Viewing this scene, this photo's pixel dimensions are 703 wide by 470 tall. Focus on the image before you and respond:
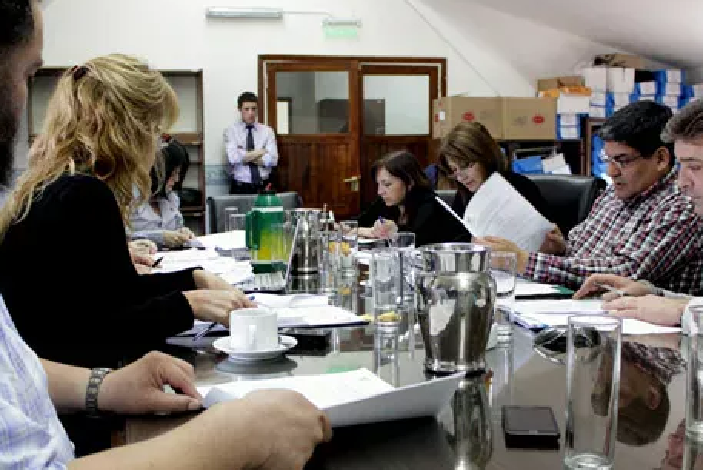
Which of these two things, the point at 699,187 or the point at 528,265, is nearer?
the point at 699,187

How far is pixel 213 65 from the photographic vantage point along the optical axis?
7808mm

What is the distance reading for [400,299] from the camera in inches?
75.6

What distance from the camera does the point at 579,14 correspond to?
7.93m

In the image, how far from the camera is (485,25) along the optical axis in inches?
326

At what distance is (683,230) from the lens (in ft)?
7.68

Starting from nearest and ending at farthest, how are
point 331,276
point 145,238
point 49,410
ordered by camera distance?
point 49,410 < point 331,276 < point 145,238

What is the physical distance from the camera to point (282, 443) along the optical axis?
845 millimetres

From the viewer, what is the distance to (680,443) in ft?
3.14

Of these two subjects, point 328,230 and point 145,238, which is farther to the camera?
point 145,238

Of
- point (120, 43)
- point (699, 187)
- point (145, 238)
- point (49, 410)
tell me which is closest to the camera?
point (49, 410)

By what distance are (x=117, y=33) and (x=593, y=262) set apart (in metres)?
6.09

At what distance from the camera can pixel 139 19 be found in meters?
7.59

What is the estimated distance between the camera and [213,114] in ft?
25.9

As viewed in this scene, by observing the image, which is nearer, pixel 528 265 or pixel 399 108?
pixel 528 265

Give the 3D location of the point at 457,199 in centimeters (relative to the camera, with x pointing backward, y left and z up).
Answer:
(-396, -50, 16)

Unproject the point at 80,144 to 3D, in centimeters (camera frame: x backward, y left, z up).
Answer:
(-163, 52, 17)

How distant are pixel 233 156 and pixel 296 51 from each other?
46.2 inches

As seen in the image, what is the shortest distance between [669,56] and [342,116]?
3.39m

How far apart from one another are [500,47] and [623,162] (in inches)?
241

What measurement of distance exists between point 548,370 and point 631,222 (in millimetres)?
1361

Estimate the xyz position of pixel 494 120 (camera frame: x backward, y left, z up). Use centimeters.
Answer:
(-745, -125, 100)

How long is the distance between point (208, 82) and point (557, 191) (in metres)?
4.88
